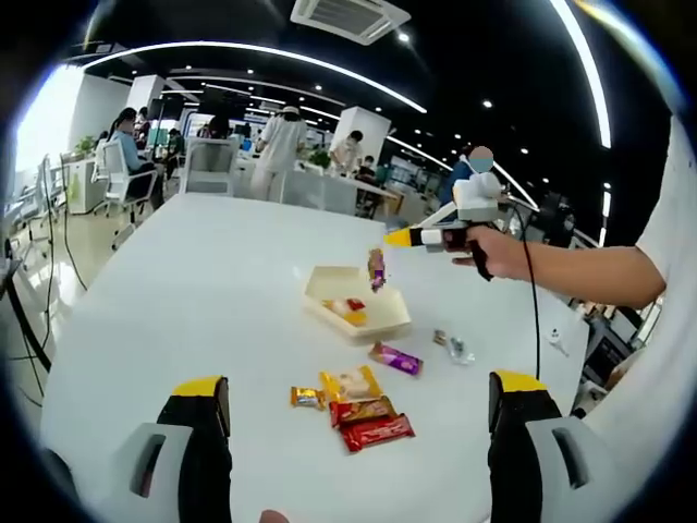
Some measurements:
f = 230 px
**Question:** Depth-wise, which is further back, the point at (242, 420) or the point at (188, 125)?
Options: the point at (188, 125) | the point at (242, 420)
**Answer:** the point at (188, 125)

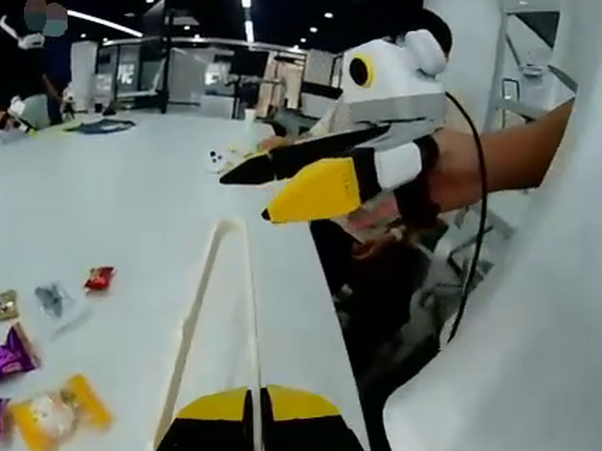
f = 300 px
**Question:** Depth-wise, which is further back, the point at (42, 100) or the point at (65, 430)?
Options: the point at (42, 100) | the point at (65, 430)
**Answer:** the point at (42, 100)

